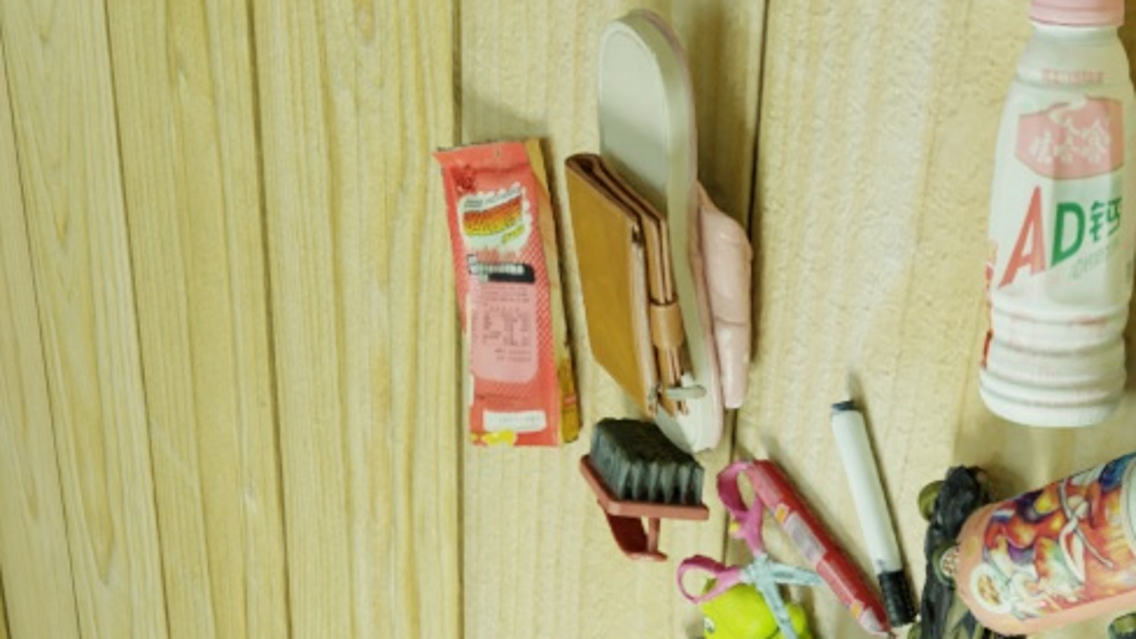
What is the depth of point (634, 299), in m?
1.21
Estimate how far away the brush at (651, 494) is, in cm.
134.9
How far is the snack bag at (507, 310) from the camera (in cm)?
146.0
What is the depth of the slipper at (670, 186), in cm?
124.8
